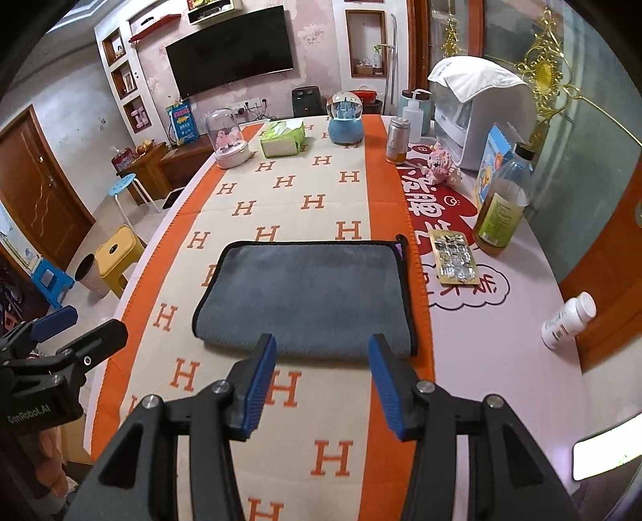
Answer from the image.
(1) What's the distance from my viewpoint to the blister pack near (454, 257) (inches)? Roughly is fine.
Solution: 14 inches.
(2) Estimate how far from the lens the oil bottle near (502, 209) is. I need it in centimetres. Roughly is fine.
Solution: 29 centimetres.
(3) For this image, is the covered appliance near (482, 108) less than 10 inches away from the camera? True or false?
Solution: False.
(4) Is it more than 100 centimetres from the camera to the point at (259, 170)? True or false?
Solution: False.
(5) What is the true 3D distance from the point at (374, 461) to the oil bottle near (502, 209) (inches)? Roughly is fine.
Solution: 15 inches.
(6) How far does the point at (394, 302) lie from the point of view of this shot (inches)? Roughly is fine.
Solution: 12 inches.
